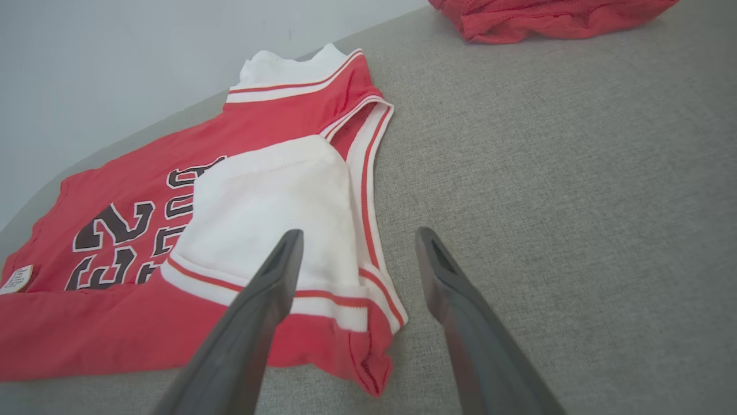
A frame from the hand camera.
The depth offset of the point at (418, 90) relative to the white sleeve at (270, 212) is 60 millimetres.
The point at (61, 155) appears at a camera distance of 659 millimetres.
From the lens, the point at (103, 244) is about 241 millimetres away.
Measured from the camera, the point at (656, 35) sits behind the point at (660, 368) by 85 millimetres.
In this image, the depth of the point at (306, 188) is roughly 164 millimetres.
The distance separating the point at (306, 188) and the white sleeve at (270, 212) is roughly 24 millimetres.
The point at (183, 56) lies at roughly 530 millimetres from the camera.
